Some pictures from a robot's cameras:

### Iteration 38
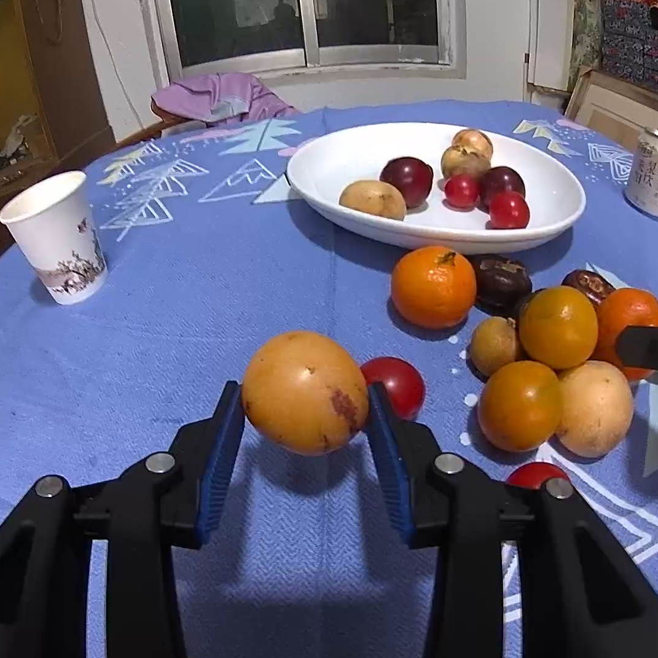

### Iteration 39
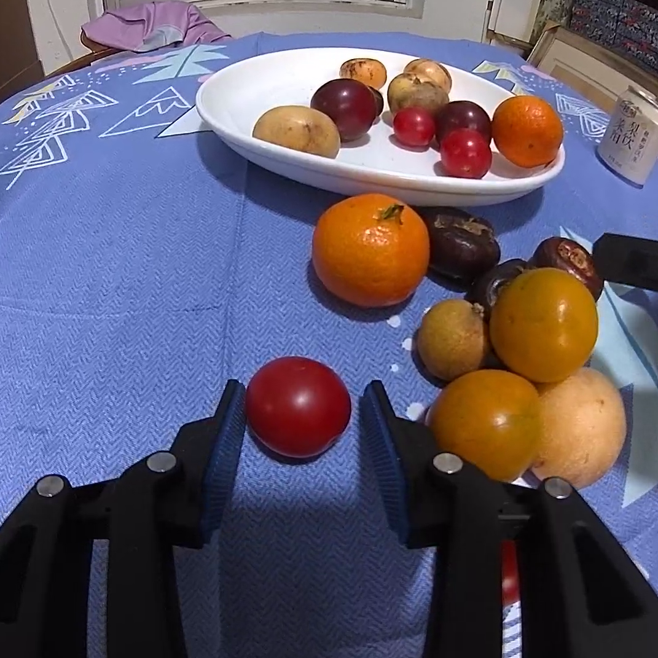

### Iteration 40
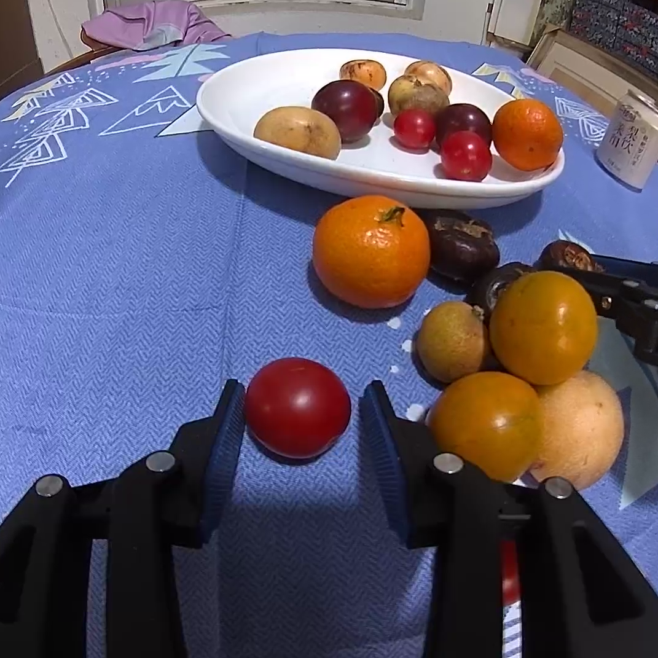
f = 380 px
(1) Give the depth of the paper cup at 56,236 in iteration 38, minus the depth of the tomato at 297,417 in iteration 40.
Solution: 0.115 m
